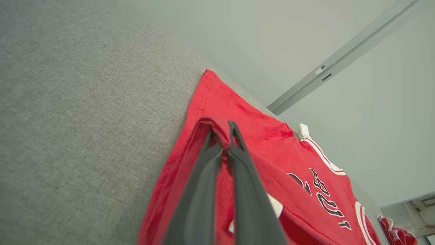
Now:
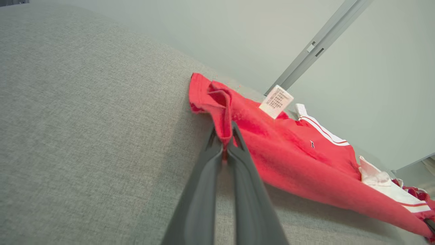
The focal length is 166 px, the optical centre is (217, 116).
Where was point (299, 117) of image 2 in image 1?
[302, 138]
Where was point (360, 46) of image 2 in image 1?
[367, 78]
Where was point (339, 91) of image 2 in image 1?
[339, 119]
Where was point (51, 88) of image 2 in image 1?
[41, 51]
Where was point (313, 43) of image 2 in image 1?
[322, 67]
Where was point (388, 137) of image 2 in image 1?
[378, 173]
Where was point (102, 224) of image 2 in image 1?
[65, 229]
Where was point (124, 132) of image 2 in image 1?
[117, 118]
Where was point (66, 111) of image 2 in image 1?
[52, 80]
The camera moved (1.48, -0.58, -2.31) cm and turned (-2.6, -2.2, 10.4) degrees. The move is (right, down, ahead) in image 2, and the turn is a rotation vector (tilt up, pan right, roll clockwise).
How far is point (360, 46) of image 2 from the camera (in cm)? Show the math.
In image 1: (367, 78)
Lens distortion: too large to triangulate
Depth by eye ~ 57.1 cm
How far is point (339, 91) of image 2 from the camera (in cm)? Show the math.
In image 1: (339, 119)
Lens distortion: small
Without the rotation = (339, 119) rotated by (2.6, 2.2, -10.4) degrees = (347, 88)
Parallax in x = 347 - 339 = 8 px, too small to triangulate
Depth by eye ~ 69.0 cm
